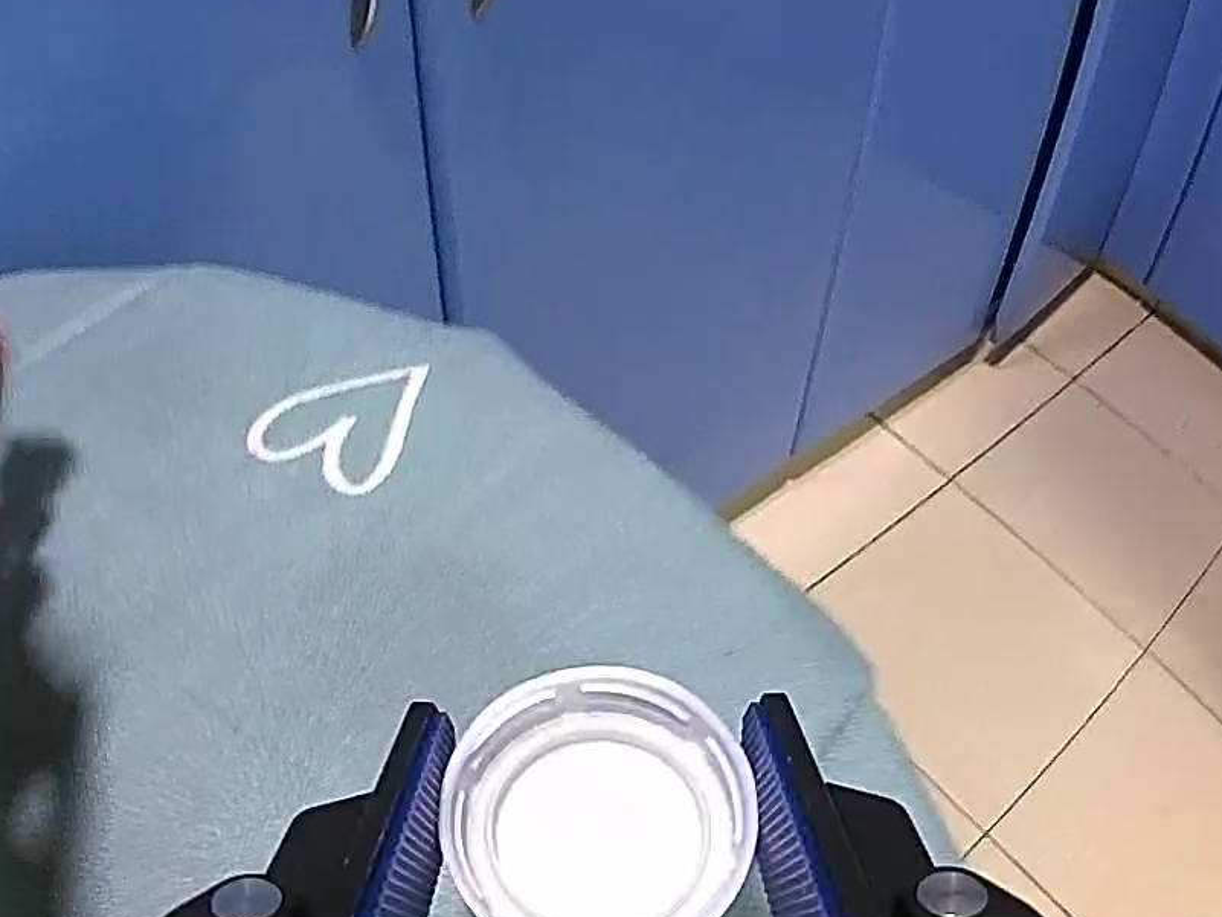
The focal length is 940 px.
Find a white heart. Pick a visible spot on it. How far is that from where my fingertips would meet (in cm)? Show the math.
Where the fingertips would meet: pixel (603, 744), depth: about 12.9 cm
White heart: pixel (415, 374), depth: about 24.6 cm
Forward = object depth - fingertip depth = 24.6 - 12.9 = 11.7 cm
Right of the fingertips: about -4.9 cm
Down from the fingertips: about -6.6 cm
Distance = sqrt(forward^2 + right^2 + down^2) = sqrt(11.7^2 + (-4.9)^2 + (-6.6)^2) = 14.3 cm
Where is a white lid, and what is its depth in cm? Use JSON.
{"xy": [601, 807], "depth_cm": 11.2}
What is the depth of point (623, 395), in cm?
70.6
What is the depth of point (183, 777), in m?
0.17
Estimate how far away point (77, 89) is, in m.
0.32
